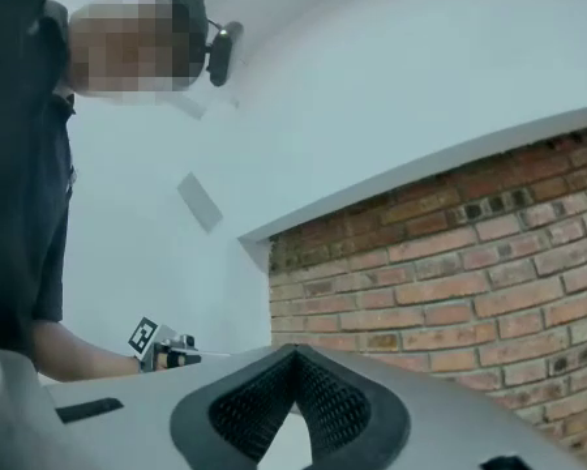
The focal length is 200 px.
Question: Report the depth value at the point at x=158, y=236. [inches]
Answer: ~26.1 inches

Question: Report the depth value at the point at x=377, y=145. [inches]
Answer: ~18.6 inches

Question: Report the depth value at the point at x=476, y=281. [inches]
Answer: ~14.2 inches

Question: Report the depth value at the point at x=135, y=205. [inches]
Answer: ~24.8 inches

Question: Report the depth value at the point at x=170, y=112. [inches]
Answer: ~33.8 inches

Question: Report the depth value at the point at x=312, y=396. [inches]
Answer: ~3.2 inches

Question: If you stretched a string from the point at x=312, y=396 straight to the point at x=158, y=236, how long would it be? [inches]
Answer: ~30.7 inches

